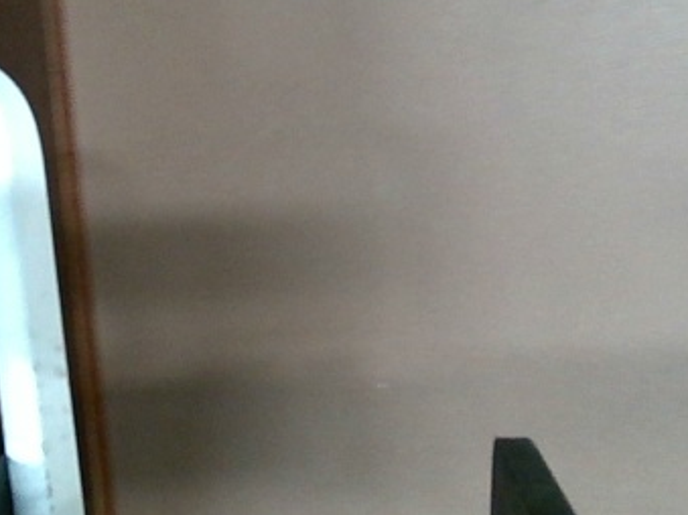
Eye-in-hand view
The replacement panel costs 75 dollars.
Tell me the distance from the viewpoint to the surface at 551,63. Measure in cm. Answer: 26.2 centimeters
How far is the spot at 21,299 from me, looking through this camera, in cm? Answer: 12.5 centimeters
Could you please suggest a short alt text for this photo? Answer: Blurry close-up of a plain beige-grey surface with a brown edge
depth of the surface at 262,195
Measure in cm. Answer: 28.3 centimeters
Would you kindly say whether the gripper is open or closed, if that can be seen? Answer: It can't be clearly determined
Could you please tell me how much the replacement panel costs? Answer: 75 dollars
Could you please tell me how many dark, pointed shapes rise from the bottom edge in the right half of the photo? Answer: One
